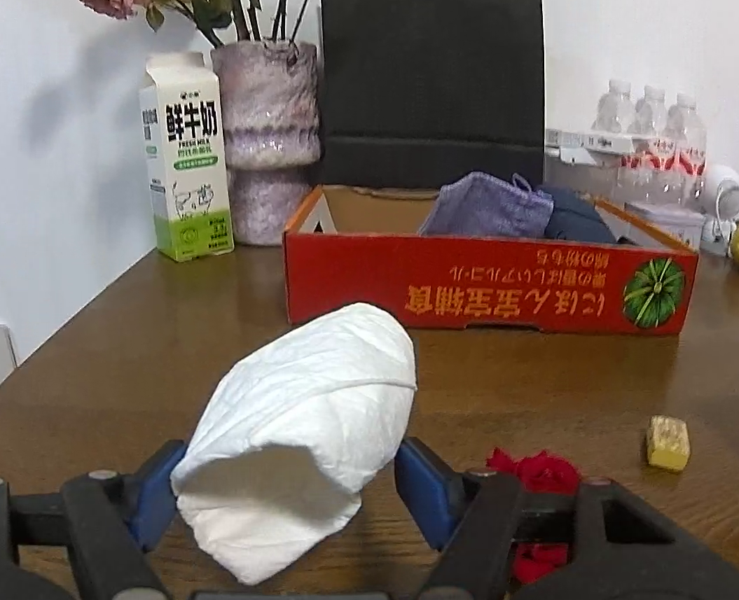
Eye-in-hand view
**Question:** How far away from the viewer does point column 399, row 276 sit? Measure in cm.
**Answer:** 37.0 centimetres.

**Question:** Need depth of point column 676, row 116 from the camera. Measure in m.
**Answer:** 0.651 metres.

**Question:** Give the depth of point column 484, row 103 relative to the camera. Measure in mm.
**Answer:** 554 millimetres.

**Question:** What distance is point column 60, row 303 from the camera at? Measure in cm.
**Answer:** 74.2 centimetres.

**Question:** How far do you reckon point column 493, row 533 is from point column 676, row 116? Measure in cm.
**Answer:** 78.9 centimetres.

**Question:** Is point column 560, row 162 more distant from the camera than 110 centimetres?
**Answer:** No.

